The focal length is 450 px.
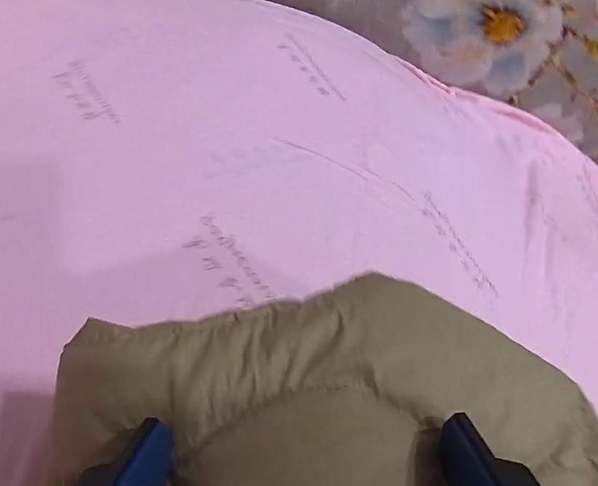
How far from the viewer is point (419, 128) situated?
0.479m

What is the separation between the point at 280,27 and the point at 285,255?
1.069 feet

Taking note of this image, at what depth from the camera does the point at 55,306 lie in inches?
7.83

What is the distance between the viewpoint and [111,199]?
0.262m

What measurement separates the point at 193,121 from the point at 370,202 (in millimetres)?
159

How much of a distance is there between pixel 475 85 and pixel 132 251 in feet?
1.894

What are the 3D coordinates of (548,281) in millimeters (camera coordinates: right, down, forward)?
(264, 34, 419)

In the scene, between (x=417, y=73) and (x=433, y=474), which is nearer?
(x=433, y=474)

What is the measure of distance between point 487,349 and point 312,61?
1.327 ft

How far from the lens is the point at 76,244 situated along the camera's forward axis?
229 millimetres

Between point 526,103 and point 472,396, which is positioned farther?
point 526,103

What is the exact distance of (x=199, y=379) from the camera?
0.122 m

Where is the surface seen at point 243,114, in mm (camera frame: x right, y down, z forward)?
(-47, -111, 373)

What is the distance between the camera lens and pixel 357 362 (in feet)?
0.423

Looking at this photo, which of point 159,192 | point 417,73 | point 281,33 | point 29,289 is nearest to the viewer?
point 29,289

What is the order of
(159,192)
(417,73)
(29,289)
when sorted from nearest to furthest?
(29,289) → (159,192) → (417,73)

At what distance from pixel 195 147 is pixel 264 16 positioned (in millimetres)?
262

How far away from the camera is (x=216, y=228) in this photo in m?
0.280

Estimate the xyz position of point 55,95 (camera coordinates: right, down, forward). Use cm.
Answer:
(-19.1, -12.3, 30.2)

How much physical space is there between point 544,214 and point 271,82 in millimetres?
372

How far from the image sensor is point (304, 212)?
32.5 cm

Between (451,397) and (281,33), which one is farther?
(281,33)

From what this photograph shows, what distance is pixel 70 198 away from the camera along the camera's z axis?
0.248 m
